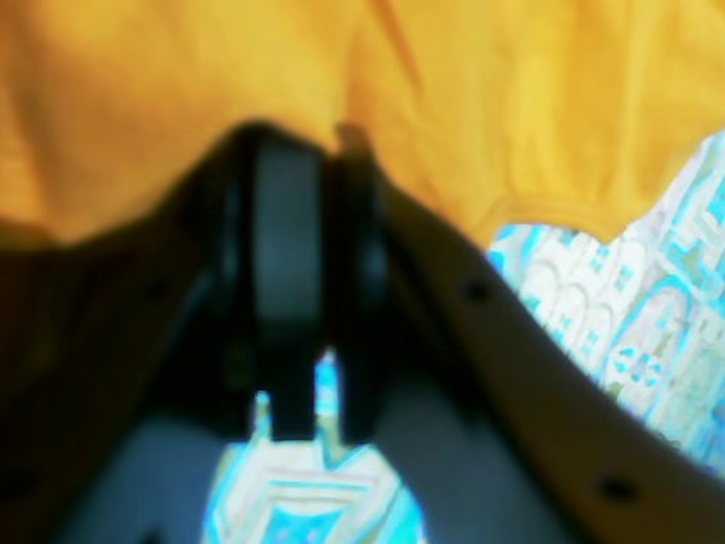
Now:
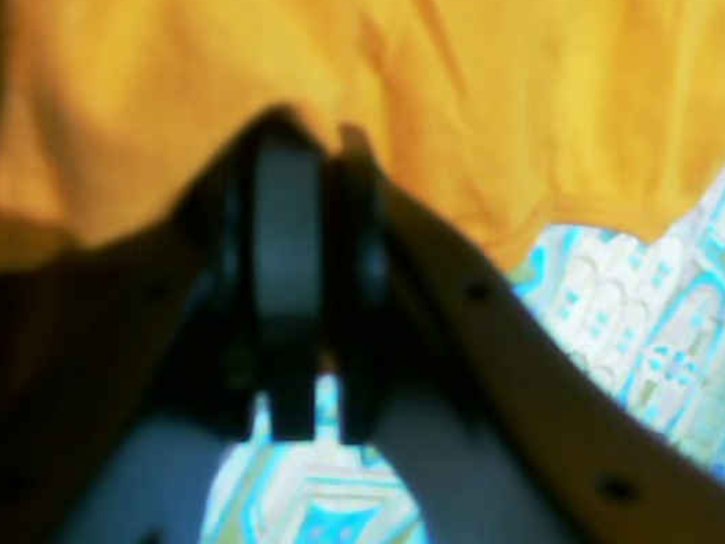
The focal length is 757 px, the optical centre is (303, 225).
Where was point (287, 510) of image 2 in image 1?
[251, 513]
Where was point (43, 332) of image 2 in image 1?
out of view
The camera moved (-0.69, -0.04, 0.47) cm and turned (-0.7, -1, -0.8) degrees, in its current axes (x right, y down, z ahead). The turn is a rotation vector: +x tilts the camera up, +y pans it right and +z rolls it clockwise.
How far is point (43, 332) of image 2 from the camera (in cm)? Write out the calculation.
Match in image 1: out of view, so can't triangulate
Depth ≈ 10.3 cm
